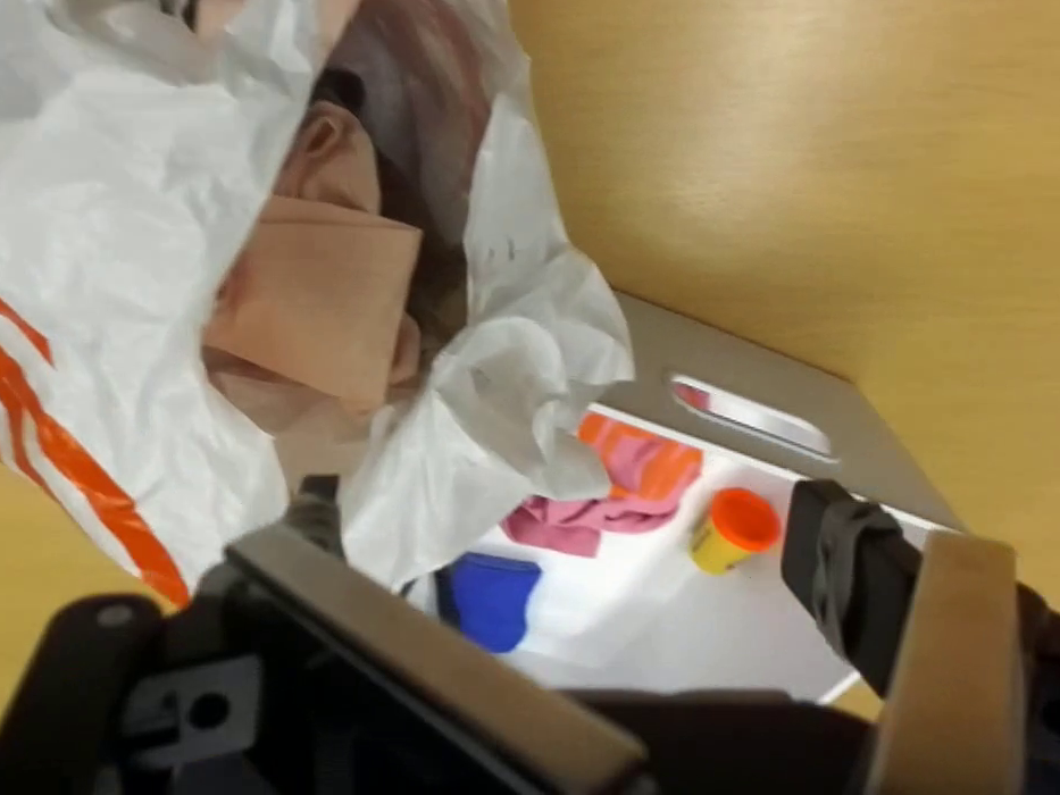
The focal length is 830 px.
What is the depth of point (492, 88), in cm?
39.4
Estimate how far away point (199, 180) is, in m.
0.26
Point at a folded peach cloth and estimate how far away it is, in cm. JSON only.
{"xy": [320, 295], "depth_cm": 41.2}
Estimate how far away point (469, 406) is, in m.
0.27
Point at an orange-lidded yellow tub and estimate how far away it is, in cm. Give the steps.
Pixel: (735, 527)
Edge pixels: (689, 549), (771, 505)
Size in pixels = sqrt((771 - 689)**2 + (549 - 505)**2) = 93 px
Real size ~ 6.8 cm
Depth = focal length * real size / size in pixels = 830 * 6.8 / 93 = 60.7 cm
